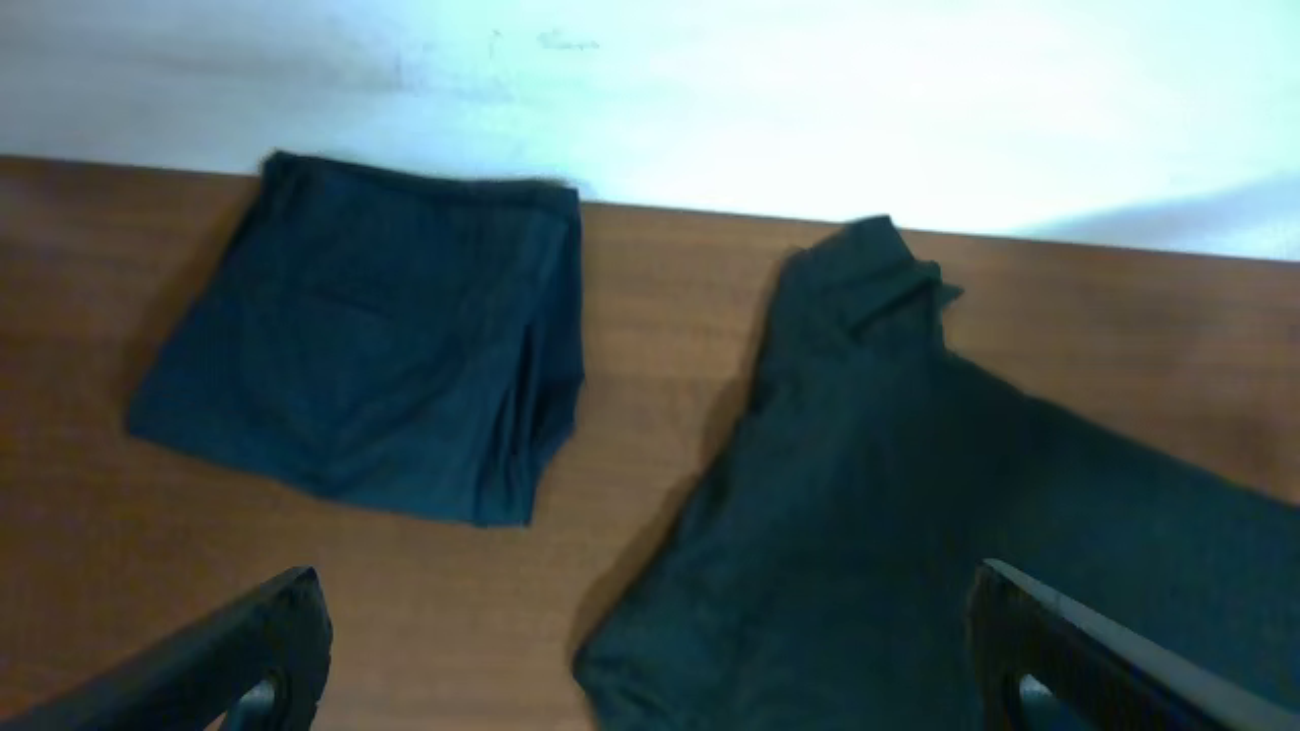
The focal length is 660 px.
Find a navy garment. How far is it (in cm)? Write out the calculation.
Position in the image: (368, 372)
Opposite edges: (201, 298), (582, 368)
Size in pixels = sqrt((582 - 201)**2 + (368 - 298)**2) = 387 px
Physical size ~ 26.7 cm
Distance = focal length * physical size / size in pixels = 660 * 26.7 / 387 = 45.5 cm
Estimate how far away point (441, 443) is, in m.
0.442
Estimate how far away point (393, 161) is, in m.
0.520
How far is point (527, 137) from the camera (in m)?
0.483
